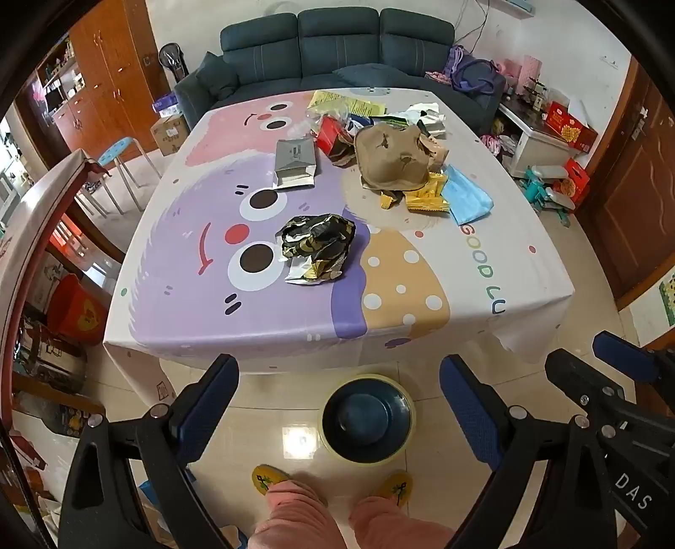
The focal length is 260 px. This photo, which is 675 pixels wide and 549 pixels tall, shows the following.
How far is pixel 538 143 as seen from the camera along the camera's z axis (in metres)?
1.04

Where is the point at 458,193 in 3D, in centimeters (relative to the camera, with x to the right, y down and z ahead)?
(16.2, -12.4, 30.2)

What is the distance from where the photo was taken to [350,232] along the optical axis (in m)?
0.25

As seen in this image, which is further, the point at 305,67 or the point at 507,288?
the point at 305,67

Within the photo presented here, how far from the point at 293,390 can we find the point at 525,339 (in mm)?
707

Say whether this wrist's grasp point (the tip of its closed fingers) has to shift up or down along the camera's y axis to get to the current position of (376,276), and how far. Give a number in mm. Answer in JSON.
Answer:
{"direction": "up", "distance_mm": 45}

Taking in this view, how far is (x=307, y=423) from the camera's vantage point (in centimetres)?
75.9

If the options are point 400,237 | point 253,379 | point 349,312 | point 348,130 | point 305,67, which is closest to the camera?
point 349,312

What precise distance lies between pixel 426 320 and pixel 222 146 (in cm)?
46.9

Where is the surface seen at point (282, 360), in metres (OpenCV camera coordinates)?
(-0.066, 0.090, 0.304)

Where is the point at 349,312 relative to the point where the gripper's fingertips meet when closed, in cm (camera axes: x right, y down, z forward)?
(1.2, -1.0, 11.5)

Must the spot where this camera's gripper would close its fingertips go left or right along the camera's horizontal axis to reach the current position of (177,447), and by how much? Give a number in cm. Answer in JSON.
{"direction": "left", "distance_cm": 5.2}

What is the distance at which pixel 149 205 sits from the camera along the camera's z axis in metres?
0.35

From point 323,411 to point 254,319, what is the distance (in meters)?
0.41

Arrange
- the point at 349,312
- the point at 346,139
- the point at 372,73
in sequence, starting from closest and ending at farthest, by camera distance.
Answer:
the point at 349,312 → the point at 346,139 → the point at 372,73

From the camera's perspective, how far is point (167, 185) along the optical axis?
37.3 centimetres

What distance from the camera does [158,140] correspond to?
4.903ft

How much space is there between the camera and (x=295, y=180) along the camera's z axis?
0.33 meters

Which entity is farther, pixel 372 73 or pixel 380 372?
pixel 372 73

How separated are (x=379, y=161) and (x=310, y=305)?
0.596ft

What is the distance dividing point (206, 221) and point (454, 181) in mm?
342

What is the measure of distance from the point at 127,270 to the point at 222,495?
826 millimetres

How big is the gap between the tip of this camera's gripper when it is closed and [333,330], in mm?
110

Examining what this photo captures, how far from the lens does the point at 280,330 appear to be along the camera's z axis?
0.24 meters

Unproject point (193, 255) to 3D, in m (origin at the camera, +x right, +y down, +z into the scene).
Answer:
(-0.179, -0.039, 0.288)

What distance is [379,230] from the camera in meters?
0.29

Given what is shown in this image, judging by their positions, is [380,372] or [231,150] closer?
[231,150]
